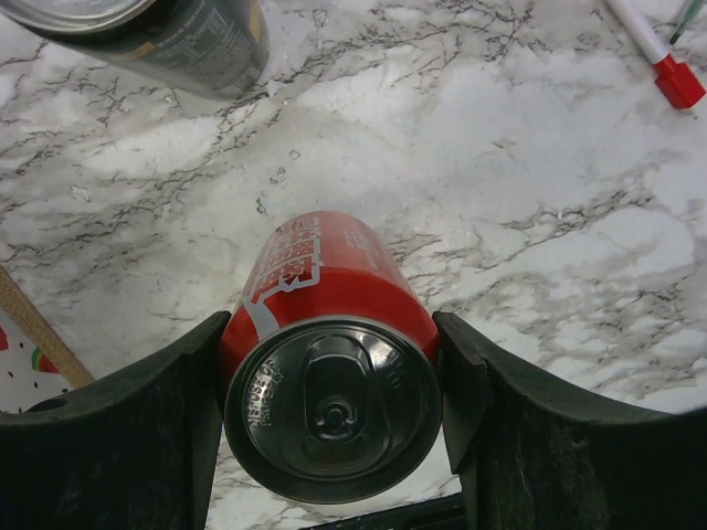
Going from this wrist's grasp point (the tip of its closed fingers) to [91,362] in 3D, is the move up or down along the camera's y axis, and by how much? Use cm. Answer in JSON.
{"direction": "down", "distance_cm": 4.2}

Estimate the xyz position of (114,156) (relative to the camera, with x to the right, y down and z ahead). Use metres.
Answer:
(-0.133, -0.061, 0.237)

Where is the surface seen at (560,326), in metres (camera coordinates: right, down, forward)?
(0.142, 0.041, 0.300)

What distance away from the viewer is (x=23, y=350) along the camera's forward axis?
0.250 m

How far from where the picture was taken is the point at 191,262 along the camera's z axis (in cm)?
26.0

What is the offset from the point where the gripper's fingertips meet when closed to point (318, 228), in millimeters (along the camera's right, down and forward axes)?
(-8, -33, 20)

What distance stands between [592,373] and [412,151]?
0.693 feet

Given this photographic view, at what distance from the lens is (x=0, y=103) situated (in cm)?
22.4

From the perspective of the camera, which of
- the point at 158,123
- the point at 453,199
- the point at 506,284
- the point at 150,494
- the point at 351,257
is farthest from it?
the point at 506,284

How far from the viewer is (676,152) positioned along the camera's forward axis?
0.270 m

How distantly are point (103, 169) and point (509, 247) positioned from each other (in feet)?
0.806

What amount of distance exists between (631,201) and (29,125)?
35.6 centimetres

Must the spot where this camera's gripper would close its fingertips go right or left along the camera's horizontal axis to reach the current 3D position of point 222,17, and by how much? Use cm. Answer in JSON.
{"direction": "left", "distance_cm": 3.3}

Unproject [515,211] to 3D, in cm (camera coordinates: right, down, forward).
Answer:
(10.0, -3.5, 27.1)

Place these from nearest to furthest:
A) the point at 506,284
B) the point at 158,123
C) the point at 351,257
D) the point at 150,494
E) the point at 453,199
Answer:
the point at 150,494, the point at 351,257, the point at 158,123, the point at 453,199, the point at 506,284

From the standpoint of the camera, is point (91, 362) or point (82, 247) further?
point (91, 362)

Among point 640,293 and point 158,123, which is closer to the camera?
point 158,123

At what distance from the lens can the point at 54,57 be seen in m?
0.220

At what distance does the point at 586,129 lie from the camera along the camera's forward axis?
0.853ft

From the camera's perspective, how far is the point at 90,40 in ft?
0.323

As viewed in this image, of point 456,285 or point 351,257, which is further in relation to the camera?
point 456,285

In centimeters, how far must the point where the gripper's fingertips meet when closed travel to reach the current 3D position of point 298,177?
12.7

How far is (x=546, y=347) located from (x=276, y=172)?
21.8cm

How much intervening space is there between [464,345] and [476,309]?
0.180m

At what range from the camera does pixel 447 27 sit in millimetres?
235

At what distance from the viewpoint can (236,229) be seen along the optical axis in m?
0.257
